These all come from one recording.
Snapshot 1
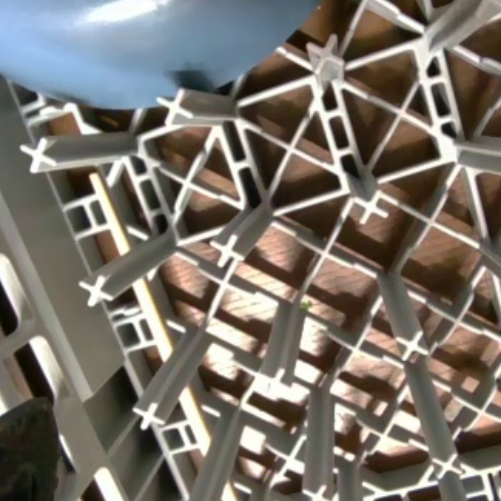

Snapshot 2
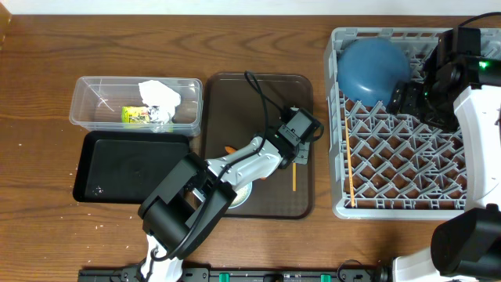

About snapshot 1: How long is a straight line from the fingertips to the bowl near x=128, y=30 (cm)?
approximately 13.2 cm
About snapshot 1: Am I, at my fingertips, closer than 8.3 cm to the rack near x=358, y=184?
no
